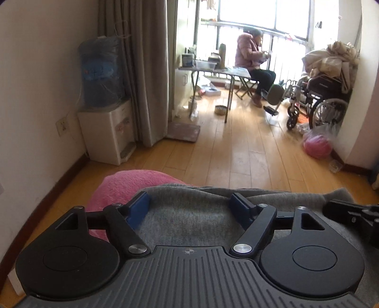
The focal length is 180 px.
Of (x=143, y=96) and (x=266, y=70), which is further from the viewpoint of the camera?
(x=266, y=70)

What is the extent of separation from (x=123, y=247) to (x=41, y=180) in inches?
33.63

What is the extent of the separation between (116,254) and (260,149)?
1292 millimetres

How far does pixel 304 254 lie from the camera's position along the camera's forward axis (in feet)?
0.161

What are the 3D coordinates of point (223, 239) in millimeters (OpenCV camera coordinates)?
(25, 62, 120)

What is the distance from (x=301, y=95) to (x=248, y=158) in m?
0.951

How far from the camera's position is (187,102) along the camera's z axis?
169.7 centimetres

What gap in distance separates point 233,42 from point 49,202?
2.653 metres

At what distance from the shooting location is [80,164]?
2.891ft

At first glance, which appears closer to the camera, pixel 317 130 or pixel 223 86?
pixel 317 130

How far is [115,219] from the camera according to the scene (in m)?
0.085

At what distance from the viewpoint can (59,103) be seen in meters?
0.649

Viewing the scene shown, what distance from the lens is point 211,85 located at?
2.267 meters

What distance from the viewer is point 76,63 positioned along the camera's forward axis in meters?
0.677

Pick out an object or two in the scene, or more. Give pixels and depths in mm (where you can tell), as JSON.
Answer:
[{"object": "barred window", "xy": [260, 24]}, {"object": "wooden plank floor", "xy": [236, 154], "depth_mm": 1150}, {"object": "wheelchair", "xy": [317, 104], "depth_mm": 1236}, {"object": "water dispenser", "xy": [106, 132]}]

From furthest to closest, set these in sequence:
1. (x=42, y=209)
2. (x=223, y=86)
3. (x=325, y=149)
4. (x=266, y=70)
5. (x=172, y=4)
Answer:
(x=223, y=86), (x=266, y=70), (x=325, y=149), (x=172, y=4), (x=42, y=209)

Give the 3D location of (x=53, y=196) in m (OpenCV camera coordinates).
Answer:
(-0.685, 0.204, 0.684)

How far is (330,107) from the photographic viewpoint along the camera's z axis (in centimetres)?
121.1
